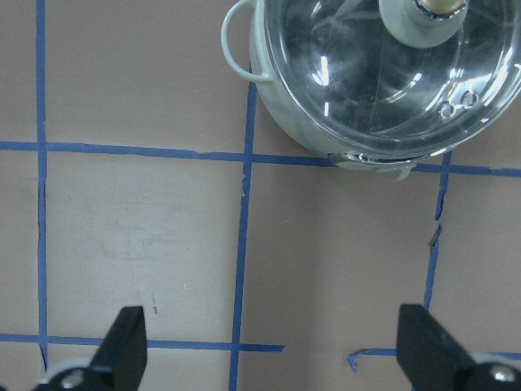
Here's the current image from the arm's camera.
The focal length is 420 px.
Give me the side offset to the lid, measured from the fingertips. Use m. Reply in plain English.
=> Should be 0.135m to the right.
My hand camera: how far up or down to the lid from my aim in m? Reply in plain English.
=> Go 0.101m up.
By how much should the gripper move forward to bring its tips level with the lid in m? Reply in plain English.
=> It's 0.314m.
